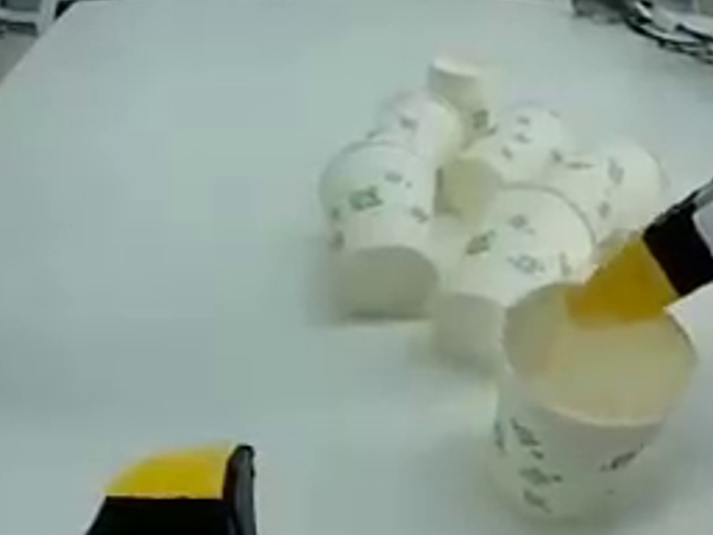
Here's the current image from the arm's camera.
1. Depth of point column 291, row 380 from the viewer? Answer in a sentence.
It's roughly 0.287 metres from the lens.
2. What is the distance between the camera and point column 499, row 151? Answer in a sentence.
That's 0.374 metres.
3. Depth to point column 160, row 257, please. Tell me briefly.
About 0.364 metres.
